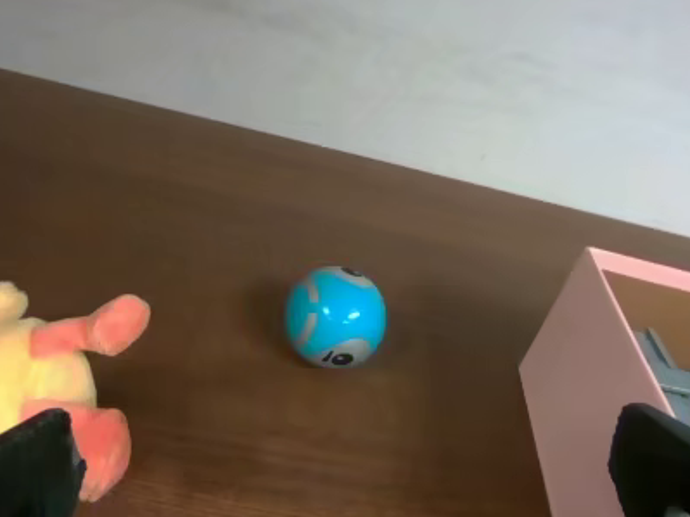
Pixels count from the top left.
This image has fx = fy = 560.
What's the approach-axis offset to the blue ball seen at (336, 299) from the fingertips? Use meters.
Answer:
about 0.195 m
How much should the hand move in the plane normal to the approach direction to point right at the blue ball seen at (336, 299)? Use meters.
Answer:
left: 0.008 m / down: 0.096 m
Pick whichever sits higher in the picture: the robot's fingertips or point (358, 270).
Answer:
point (358, 270)
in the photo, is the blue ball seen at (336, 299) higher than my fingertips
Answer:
yes
